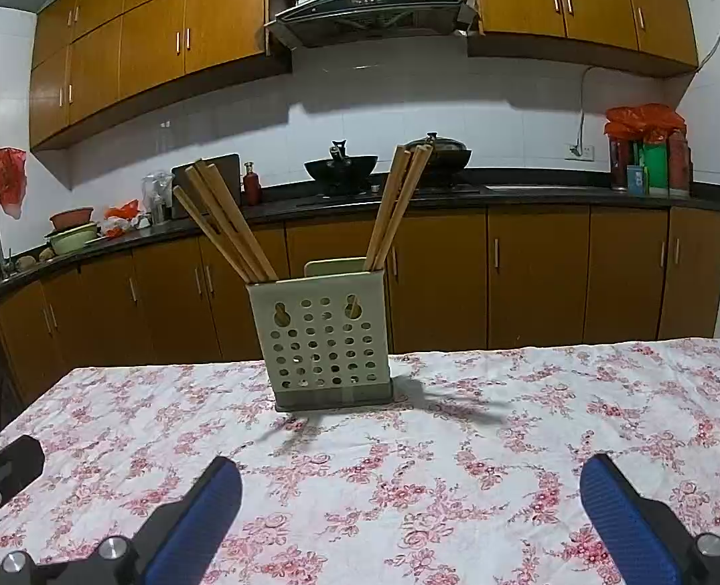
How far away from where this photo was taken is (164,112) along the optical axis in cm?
206.2

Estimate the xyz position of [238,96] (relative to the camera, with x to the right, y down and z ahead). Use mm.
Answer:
(-681, -1074, 1999)

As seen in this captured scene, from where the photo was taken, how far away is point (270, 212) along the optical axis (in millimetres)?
1637

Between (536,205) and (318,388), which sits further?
(536,205)

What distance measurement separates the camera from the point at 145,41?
1.586 metres

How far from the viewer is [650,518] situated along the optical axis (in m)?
0.066

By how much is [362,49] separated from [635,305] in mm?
1792

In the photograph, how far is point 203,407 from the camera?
1.489 feet

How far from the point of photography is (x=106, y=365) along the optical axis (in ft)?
6.150

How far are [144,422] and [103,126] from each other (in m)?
2.376

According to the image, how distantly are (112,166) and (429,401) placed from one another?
8.494ft

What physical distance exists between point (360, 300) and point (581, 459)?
9.80 inches

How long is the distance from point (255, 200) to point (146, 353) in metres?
0.941

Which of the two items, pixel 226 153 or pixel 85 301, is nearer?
pixel 85 301

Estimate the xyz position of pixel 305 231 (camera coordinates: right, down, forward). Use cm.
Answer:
(-20.9, -23.6, 156.1)

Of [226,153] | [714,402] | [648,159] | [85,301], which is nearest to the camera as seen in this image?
[714,402]

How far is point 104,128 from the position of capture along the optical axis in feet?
6.763

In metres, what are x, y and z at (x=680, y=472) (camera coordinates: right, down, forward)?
(0.265, 0.143, 0.241)

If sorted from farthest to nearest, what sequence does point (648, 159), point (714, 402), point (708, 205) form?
point (648, 159) > point (708, 205) > point (714, 402)

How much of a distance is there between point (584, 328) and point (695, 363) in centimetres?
122.4

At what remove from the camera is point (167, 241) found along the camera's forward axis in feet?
5.381

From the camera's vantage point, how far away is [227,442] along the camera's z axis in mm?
383

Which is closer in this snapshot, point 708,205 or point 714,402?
point 714,402
